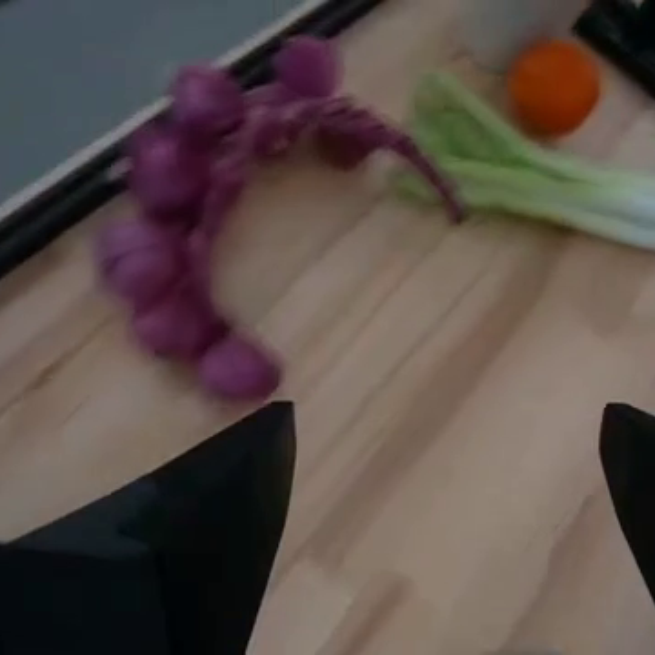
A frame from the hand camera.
(1) Planning a pinch grasp: is the orange narrower than the 13 cm finger gap? Yes or no?
Solution: yes
(2) Work out how far the orange is from the camera's viewpoint. (in centimetres)
Solution: 48.6 cm
